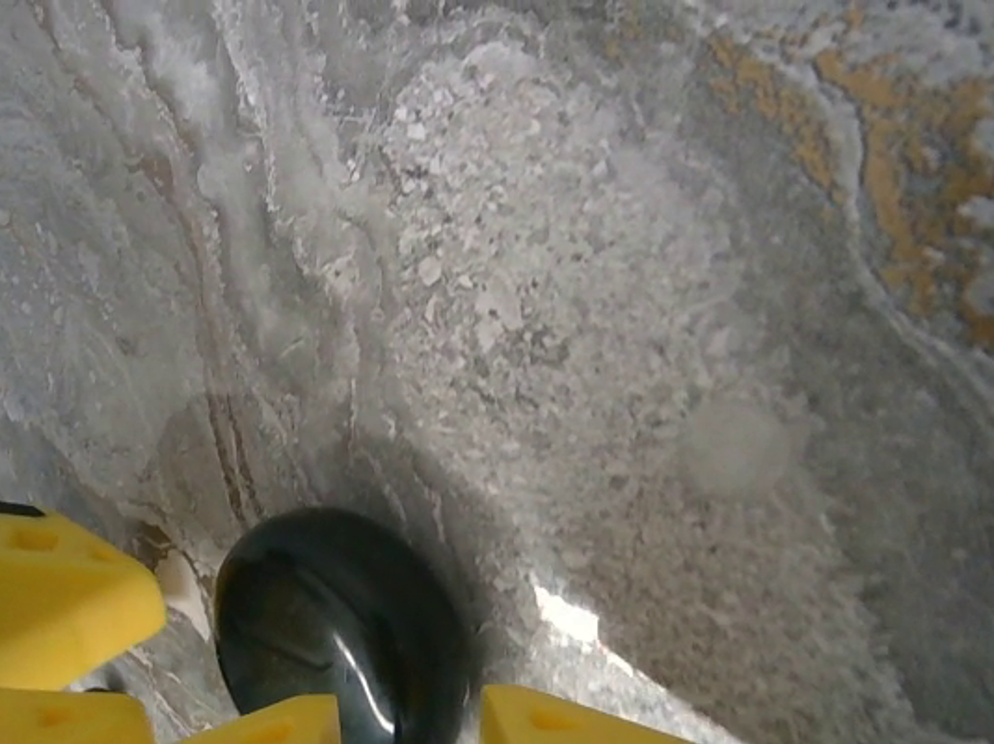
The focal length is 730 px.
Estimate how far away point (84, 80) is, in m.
0.146
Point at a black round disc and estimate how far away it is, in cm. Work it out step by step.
Position in the image: (330, 609)
Opposite edges: (232, 552), (455, 735)
Apparent size = √((455 − 232)² + (735 − 552)²) = 288 px
Actual size ≈ 4.5 cm
Distance from the camera = focal length × actual size ÷ apparent size = 730 × 4.5 ÷ 288 = 11.4 cm
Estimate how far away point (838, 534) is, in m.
0.080
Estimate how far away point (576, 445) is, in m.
0.097
